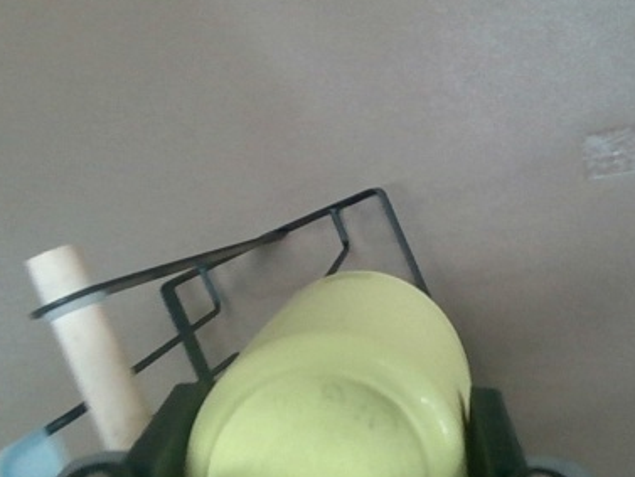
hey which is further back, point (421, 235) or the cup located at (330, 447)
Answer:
point (421, 235)
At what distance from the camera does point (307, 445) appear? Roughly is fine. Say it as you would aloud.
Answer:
thirteen centimetres
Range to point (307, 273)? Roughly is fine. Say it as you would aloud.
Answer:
thirty-five centimetres
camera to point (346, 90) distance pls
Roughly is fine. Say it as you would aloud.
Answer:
thirty-four centimetres
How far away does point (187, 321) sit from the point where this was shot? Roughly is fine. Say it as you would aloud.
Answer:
thirty-seven centimetres
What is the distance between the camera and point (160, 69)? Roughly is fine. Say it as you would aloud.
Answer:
thirty-six centimetres
